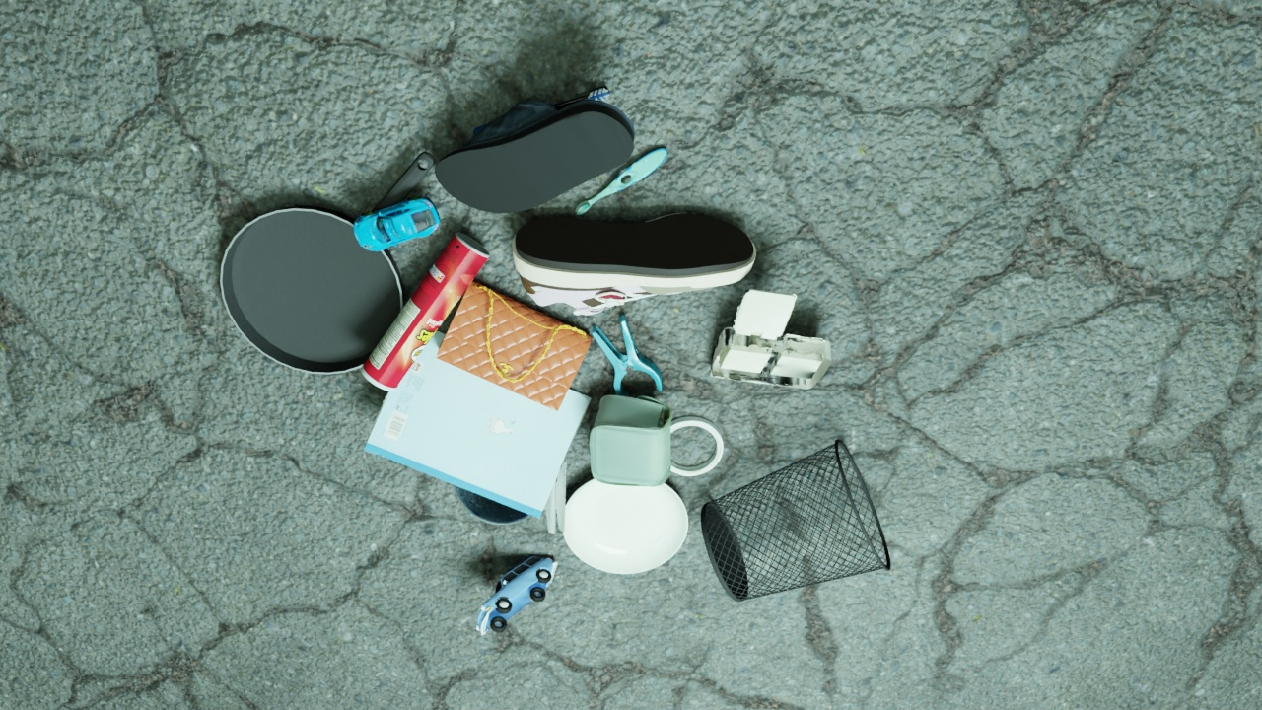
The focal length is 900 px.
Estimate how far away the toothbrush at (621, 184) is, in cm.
109.5
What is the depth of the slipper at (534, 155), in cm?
103.5
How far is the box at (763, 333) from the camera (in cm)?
113.9
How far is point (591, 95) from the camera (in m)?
1.051
